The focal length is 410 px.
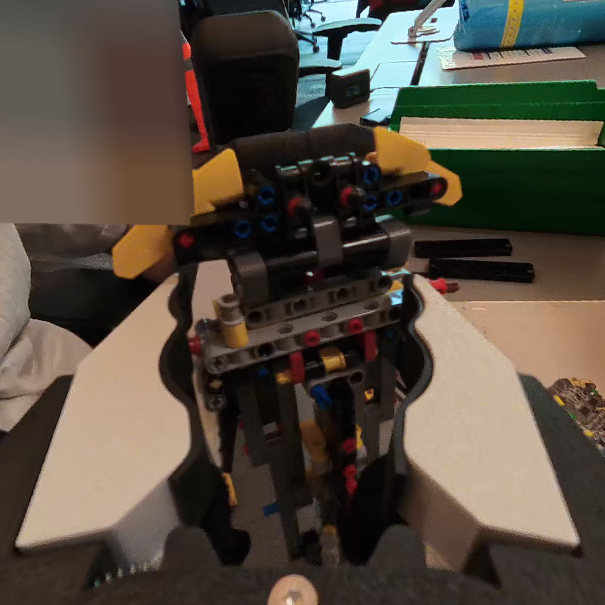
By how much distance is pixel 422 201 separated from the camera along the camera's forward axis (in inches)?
5.09

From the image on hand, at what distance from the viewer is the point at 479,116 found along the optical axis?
1.959ft

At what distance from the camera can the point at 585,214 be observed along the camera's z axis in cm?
44.9

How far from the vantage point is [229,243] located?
0.12 meters

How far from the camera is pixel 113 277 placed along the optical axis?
0.54m

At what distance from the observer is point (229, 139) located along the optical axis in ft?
0.69

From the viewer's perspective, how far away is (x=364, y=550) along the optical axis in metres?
0.17

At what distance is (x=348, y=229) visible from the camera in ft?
0.42

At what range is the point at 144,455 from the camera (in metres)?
0.07
